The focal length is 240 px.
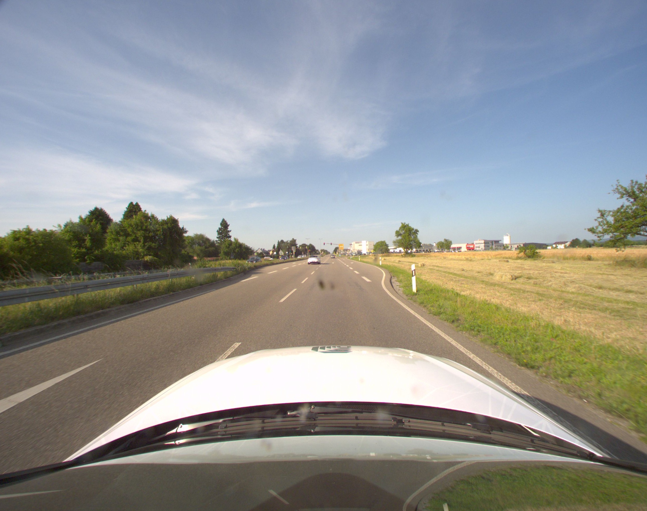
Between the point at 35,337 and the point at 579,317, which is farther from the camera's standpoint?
the point at 579,317

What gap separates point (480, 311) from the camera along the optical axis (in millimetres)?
6461

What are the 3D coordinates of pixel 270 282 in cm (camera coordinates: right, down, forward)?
(-316, 155, 1339)

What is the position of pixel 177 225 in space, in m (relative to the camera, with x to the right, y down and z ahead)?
(-25.60, -4.83, 41.18)

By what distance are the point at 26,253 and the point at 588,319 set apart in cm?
3513

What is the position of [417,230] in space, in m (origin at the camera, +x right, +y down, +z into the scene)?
(23.75, -6.13, 63.97)

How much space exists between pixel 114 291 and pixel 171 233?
38.5 m

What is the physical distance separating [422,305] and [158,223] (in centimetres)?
4491

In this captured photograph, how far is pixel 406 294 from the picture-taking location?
9.12 meters

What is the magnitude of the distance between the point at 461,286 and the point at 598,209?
1496cm

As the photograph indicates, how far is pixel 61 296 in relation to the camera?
5752 mm

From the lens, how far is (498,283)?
1284cm

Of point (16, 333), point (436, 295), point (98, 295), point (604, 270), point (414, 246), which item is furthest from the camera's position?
point (414, 246)

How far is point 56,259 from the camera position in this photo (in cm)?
2251

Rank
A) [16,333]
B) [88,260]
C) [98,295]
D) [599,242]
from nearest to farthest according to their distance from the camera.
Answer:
1. [16,333]
2. [98,295]
3. [599,242]
4. [88,260]

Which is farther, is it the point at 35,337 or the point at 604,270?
the point at 604,270

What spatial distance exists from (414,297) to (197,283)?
9.34 metres

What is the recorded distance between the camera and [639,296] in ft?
26.5

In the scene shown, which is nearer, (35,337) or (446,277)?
(35,337)

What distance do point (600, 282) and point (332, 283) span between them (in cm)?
1208

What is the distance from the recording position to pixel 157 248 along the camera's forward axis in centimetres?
3896

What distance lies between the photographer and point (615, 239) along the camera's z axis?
57.4 feet

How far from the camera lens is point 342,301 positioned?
785cm
